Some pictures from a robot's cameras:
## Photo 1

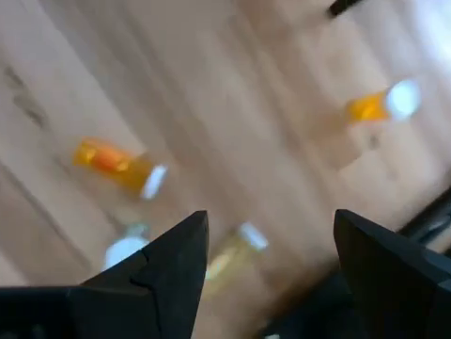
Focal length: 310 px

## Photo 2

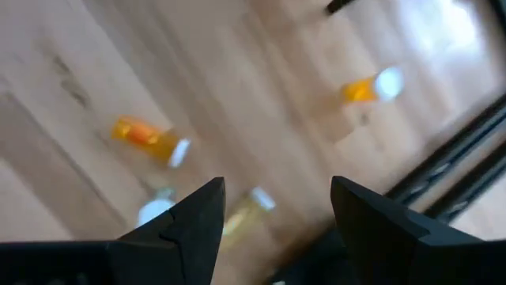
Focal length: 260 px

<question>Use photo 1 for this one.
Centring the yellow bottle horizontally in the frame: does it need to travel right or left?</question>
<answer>Right.</answer>
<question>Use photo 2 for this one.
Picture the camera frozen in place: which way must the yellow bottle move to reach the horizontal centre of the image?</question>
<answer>Right.</answer>
